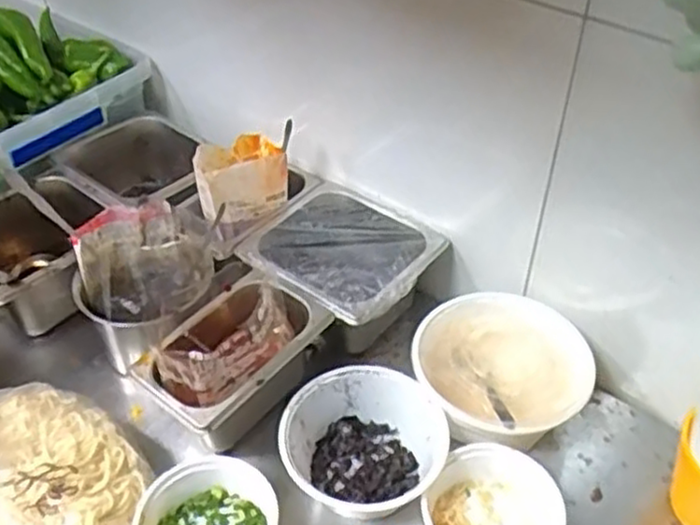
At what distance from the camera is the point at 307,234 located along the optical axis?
80.1 centimetres

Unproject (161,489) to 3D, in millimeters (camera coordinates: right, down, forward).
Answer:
(-162, 196, 631)

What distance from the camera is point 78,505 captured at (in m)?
0.599

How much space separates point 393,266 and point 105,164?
0.473 metres

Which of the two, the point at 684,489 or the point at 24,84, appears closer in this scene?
the point at 684,489

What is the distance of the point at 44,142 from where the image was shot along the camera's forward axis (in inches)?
34.42

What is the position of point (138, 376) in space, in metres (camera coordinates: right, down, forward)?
(-0.190, 0.103, 0.660)

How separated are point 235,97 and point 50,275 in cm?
40.9

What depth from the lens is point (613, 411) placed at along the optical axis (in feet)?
2.433

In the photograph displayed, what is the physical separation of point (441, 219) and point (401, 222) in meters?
0.054

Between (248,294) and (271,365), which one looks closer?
(271,365)

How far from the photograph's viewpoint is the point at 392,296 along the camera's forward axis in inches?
28.72

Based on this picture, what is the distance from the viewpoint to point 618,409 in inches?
29.34

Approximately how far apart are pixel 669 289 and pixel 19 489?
2.155 ft

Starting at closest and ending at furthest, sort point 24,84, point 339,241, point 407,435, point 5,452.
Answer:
point 5,452 < point 407,435 < point 339,241 < point 24,84

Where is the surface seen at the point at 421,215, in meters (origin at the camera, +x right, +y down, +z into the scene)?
(0.079, -0.053, 0.819)

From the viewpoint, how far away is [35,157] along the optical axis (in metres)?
0.880

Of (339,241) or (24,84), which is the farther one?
(24,84)

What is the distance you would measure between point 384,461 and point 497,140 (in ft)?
1.399

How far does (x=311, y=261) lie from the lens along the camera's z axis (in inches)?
29.74

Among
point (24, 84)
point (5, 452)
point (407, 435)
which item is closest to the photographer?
point (5, 452)

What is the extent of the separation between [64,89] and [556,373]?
701 millimetres

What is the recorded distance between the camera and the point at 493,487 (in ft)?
2.215
